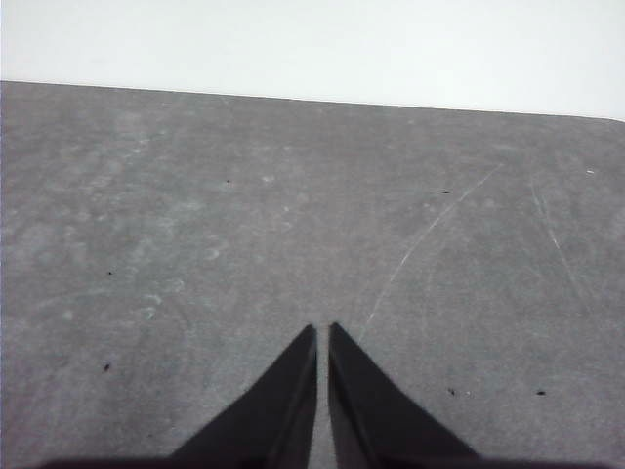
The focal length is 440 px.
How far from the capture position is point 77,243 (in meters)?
0.344

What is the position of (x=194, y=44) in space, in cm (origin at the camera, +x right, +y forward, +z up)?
(-18.2, 64.2, 27.4)

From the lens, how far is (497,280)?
1.133ft

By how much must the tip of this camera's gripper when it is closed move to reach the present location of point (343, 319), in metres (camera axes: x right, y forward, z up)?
(0.014, 0.174, -0.029)

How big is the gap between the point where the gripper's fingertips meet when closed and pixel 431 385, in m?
0.160

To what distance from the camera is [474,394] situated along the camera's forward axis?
256mm

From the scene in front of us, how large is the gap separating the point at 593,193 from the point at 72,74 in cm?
72.4

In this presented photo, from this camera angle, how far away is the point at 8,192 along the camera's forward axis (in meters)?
0.400

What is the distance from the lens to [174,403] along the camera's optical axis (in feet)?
0.772

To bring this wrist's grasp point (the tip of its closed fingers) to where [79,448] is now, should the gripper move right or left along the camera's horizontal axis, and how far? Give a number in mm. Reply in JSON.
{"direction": "left", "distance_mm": 116}

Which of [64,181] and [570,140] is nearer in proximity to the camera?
[64,181]

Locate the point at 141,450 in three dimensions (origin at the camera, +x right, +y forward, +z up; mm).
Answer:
(-86, 212, -104)

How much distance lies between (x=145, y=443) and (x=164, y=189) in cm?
26.4

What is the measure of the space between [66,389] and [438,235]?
0.980 feet

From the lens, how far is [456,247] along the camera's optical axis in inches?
14.95

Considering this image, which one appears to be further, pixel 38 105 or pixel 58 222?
pixel 38 105

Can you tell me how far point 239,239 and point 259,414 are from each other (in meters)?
0.295

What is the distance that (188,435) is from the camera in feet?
0.724

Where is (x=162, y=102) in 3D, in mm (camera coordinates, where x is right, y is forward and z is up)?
(-227, 636, 189)

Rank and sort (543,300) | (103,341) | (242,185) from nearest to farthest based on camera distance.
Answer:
(103,341), (543,300), (242,185)

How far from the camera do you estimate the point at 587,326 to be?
1.016 feet

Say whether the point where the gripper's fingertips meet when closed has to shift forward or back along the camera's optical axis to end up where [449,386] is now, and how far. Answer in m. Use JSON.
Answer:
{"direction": "forward", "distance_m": 0.135}

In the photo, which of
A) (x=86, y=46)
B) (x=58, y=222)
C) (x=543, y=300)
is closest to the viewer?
(x=543, y=300)

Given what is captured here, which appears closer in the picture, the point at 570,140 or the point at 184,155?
the point at 184,155

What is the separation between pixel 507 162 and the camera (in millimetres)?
542
